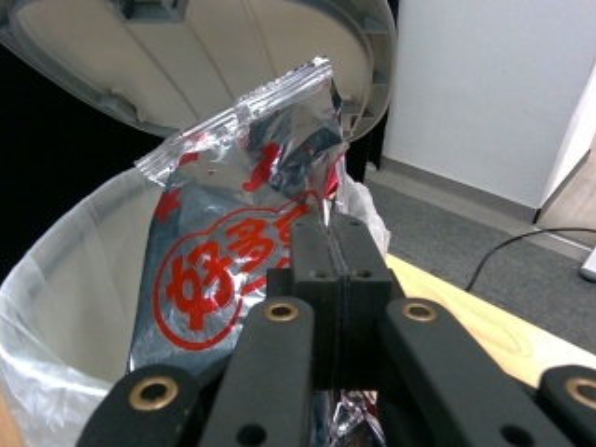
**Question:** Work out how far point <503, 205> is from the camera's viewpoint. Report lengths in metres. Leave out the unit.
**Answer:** 1.740

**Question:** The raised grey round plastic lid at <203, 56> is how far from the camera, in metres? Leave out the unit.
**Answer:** 0.212

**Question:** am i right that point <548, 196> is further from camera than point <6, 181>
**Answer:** yes

